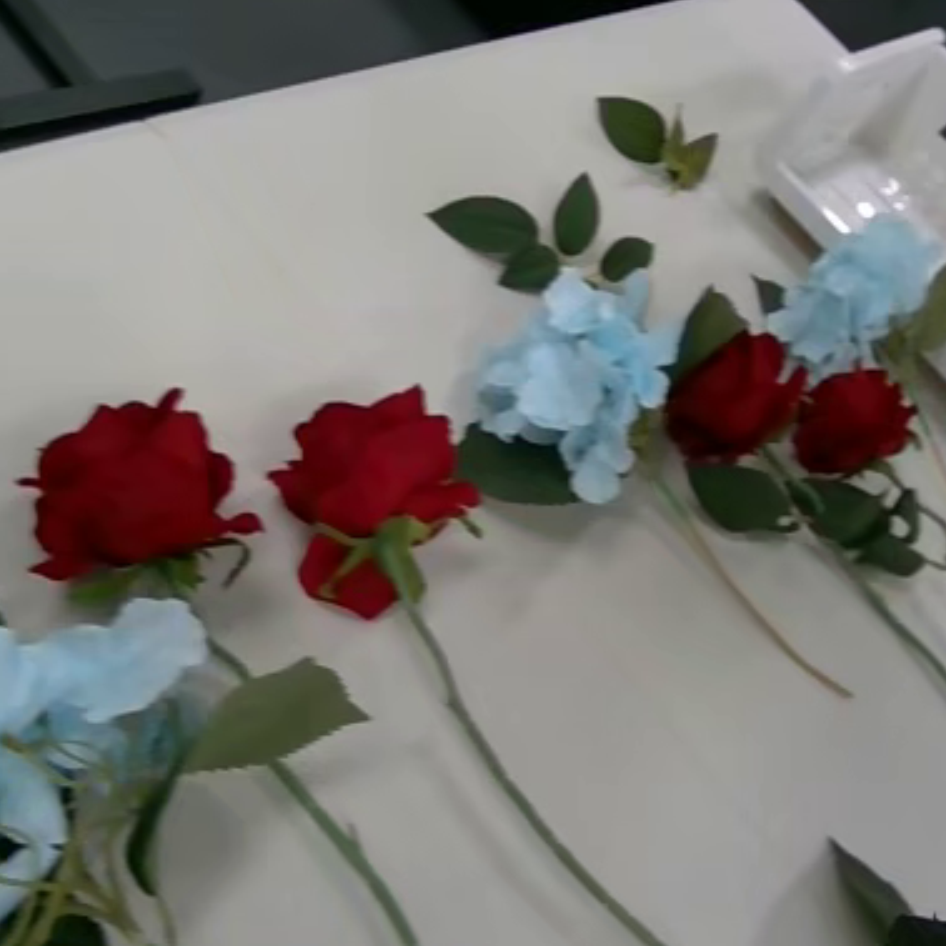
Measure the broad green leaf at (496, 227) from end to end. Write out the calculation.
True size ≈ 5.8 cm
Opposite edges: (448, 203), (528, 243)
Apparent size = √((528 − 448)² + (243 − 203)²) = 89 px
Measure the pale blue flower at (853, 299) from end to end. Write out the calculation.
True size ≈ 12.0 cm
Opposite edges: (797, 358), (918, 231)
Apparent size = √((918 − 797)² + (358 − 231)²) = 175 px
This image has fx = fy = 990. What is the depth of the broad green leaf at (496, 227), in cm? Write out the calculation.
Distance from the camera = focal length × true size / apparent size = 990 × 5.8 / 89 = 64.5 cm
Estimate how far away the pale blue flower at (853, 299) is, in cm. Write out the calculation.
Distance from the camera = focal length × true size / apparent size = 990 × 12.0 / 175 = 67.9 cm
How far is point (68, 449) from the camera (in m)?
0.369
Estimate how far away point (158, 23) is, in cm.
177.5
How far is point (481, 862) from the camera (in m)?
0.419
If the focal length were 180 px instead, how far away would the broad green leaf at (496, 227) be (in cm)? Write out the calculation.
Distance from the camera = focal length × true size / apparent size = 180 × 5.8 / 89 = 11.7 cm
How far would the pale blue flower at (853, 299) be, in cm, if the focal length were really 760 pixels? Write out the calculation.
Distance from the camera = focal length × true size / apparent size = 760 × 12.0 / 175 = 52.1 cm
